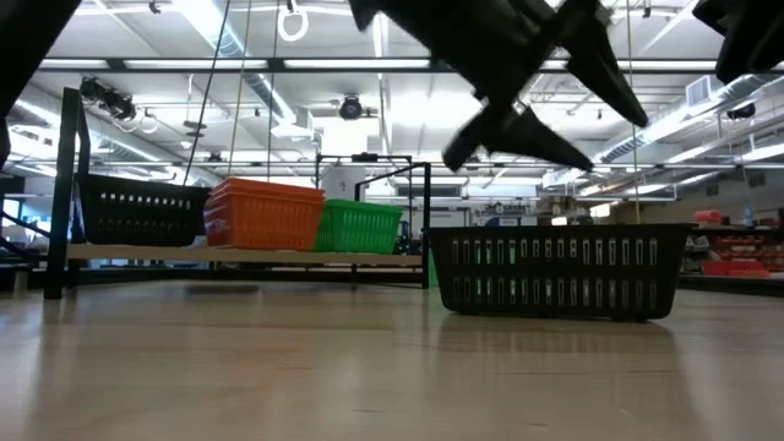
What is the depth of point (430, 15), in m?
0.271
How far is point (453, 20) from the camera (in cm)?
26.4
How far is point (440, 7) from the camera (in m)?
0.266
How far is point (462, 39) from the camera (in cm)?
26.8
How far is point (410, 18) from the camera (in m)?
0.281
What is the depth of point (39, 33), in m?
0.369
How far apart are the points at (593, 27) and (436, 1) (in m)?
0.100
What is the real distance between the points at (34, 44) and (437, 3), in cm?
37.7
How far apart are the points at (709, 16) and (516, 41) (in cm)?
25.0
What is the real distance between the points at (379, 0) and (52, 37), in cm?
32.5
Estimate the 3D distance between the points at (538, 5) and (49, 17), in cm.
42.9
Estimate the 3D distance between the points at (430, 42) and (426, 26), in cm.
1.1
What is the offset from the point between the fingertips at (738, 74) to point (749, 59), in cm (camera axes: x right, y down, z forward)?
2.0, -1.6, 1.3
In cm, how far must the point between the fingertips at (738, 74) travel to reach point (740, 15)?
5.9
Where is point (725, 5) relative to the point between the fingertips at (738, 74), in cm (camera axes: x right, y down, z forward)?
2.1, -6.9, 3.6
